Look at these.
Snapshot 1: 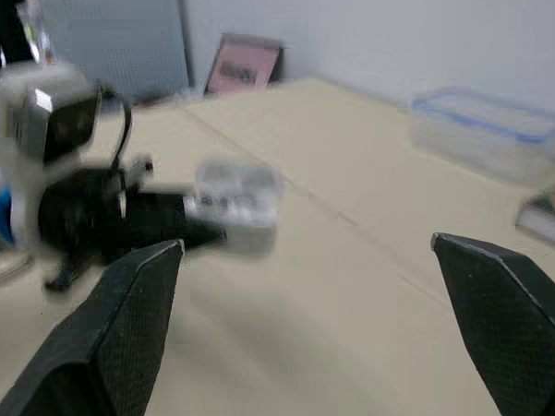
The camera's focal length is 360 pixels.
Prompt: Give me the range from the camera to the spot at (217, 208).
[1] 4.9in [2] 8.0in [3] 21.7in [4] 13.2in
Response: [2]

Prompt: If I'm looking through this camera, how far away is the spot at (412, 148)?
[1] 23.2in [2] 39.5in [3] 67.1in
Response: [1]

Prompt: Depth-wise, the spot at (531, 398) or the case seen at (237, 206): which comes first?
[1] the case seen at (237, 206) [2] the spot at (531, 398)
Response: [2]

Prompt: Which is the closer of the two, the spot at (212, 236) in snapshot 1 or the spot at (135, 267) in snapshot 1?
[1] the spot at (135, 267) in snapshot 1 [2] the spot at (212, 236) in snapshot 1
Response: [1]

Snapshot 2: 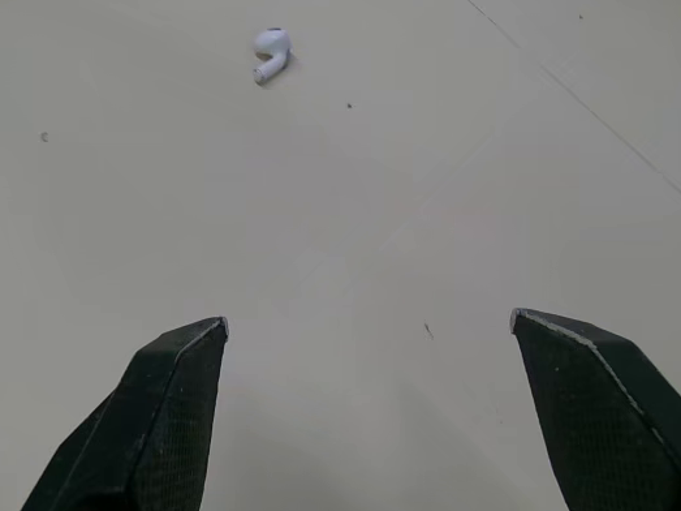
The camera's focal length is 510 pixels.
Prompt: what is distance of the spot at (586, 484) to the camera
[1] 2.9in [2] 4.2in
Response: [1]

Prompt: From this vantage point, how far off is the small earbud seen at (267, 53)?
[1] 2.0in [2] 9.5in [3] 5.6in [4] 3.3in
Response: [2]

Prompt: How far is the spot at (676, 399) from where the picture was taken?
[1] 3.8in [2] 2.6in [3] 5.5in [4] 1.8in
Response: [2]

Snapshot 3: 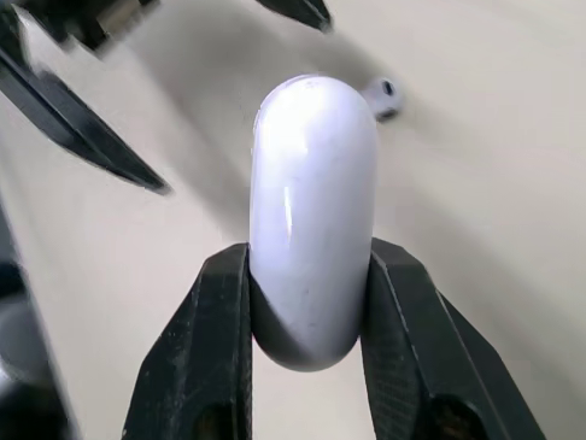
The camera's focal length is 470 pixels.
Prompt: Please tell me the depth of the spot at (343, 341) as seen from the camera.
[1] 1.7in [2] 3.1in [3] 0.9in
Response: [2]

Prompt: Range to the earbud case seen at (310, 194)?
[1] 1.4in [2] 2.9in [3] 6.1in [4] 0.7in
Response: [2]

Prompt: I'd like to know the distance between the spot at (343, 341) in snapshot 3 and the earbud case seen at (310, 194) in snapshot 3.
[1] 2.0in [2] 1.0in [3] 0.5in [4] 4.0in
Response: [2]

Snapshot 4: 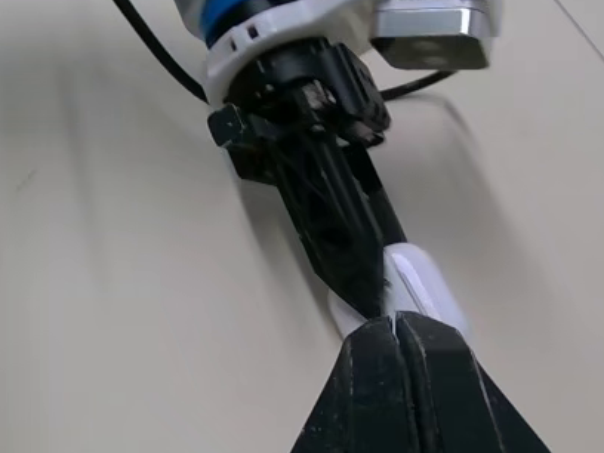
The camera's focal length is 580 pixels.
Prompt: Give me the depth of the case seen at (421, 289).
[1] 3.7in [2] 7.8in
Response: [2]

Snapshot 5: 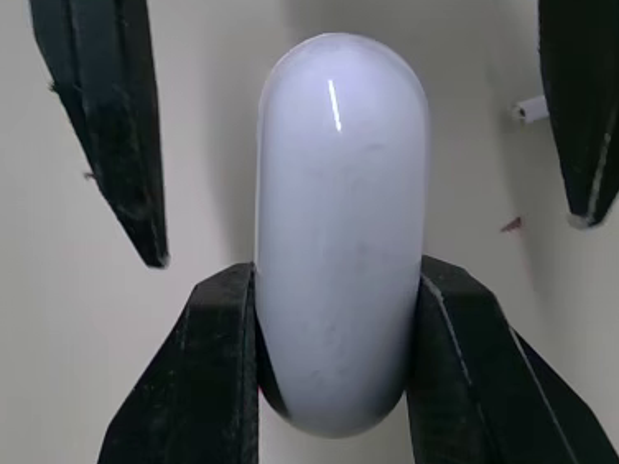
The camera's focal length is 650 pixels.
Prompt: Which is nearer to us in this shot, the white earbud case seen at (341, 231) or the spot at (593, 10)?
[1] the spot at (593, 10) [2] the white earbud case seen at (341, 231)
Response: [2]

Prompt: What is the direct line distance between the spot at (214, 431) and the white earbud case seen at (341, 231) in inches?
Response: 1.0in.

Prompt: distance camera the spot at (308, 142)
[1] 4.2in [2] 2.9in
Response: [2]

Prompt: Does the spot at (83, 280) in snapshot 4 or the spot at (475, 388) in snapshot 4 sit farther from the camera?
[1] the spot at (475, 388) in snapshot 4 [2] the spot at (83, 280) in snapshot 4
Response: [2]

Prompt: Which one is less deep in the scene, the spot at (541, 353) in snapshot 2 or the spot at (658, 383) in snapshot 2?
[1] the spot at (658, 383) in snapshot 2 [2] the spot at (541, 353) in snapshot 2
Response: [1]

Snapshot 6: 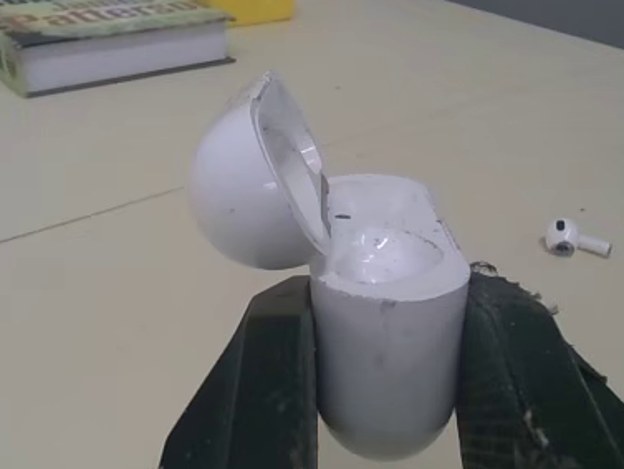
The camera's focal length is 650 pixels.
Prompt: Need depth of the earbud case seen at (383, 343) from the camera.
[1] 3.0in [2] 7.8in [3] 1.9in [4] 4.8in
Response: [1]

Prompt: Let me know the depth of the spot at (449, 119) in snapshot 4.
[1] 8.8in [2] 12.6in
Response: [2]

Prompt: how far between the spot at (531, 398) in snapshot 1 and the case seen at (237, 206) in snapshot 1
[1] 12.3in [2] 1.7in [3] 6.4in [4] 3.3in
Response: [3]

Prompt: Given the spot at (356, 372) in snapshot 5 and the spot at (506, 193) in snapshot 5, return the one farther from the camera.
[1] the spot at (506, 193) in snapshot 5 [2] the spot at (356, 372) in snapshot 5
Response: [1]

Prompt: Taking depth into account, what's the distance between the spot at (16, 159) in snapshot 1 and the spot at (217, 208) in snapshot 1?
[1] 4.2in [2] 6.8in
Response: [1]

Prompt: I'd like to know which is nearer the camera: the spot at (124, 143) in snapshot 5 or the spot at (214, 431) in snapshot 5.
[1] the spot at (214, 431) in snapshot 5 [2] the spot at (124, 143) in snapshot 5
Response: [1]

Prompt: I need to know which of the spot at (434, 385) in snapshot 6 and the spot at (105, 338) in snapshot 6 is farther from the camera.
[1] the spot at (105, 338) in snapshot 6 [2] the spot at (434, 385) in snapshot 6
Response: [1]

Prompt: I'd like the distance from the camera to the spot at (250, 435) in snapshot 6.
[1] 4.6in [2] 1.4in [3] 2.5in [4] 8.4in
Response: [3]

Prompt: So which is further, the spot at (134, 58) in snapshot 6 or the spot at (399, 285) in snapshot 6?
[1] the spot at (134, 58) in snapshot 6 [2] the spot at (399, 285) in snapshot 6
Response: [1]

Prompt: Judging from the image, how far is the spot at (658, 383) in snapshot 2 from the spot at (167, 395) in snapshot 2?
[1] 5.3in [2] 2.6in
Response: [2]

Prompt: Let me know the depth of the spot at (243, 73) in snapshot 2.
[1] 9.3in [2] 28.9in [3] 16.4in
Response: [1]

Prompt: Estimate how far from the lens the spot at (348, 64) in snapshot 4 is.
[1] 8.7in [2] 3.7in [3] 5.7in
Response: [1]

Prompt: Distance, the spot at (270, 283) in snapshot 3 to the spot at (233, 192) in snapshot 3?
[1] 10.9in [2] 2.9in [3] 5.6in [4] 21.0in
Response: [3]

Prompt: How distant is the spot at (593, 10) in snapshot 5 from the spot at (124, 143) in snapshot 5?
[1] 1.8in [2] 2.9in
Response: [2]

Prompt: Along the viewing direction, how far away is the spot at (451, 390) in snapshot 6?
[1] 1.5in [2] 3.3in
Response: [2]

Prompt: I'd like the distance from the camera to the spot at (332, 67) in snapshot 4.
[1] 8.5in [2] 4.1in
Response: [1]

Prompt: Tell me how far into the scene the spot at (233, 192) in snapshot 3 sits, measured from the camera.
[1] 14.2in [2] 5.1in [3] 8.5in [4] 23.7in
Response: [3]

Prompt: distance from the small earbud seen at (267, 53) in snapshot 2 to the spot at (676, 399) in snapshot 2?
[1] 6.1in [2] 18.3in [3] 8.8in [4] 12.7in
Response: [3]

